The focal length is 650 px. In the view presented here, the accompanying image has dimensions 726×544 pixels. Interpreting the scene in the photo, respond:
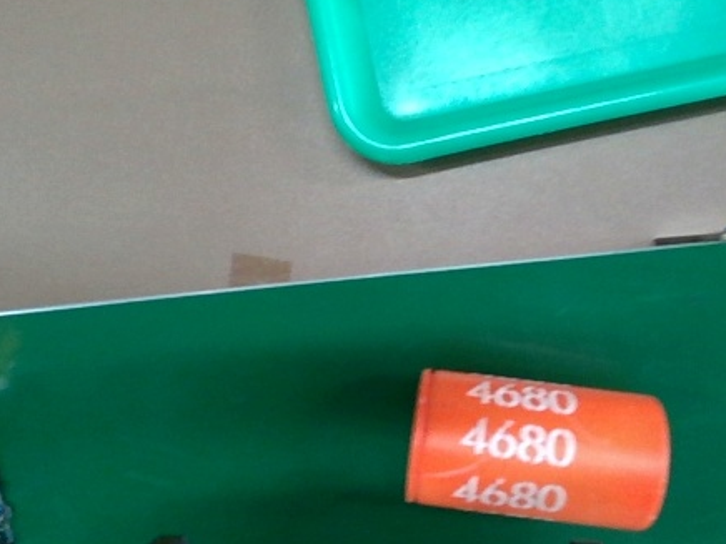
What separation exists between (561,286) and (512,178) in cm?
8.3

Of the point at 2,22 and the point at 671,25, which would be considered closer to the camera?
the point at 671,25

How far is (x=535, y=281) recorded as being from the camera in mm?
230

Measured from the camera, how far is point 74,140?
1.071 feet

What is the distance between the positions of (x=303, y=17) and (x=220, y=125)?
63mm

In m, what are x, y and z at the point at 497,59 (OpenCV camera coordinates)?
(0.061, -0.096, 0.294)

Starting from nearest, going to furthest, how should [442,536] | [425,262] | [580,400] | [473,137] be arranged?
[580,400] → [442,536] → [473,137] → [425,262]

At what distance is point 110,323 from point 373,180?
0.129m

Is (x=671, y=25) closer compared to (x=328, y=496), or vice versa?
(x=328, y=496)

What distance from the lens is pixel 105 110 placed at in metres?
0.323

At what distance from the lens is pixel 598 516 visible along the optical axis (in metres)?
0.166

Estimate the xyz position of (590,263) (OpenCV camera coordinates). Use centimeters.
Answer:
(8.2, -0.3, 22.7)

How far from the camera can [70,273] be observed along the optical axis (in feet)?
1.082

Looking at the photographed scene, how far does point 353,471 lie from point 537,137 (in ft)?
0.555

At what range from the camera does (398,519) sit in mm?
240

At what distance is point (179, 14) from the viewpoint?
0.316 m

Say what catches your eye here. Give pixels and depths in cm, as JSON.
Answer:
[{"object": "cylinder", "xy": [538, 448], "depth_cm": 16.3}]

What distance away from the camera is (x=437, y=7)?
29.7cm
